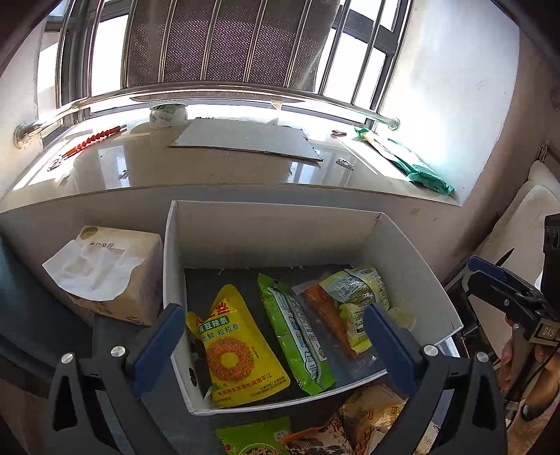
I need the depth offset of the spot at (436, 146) relative to the spot at (207, 263), please. Answer in centimetres. 24.4 centimeters
Which is at a greater distance from the camera, the spot at (403, 188) or the spot at (203, 281)? The spot at (403, 188)
If you stretched a string from the spot at (436, 146) straight to the spot at (286, 319), how long would it be? Answer in centimetres. 75.3 centimeters
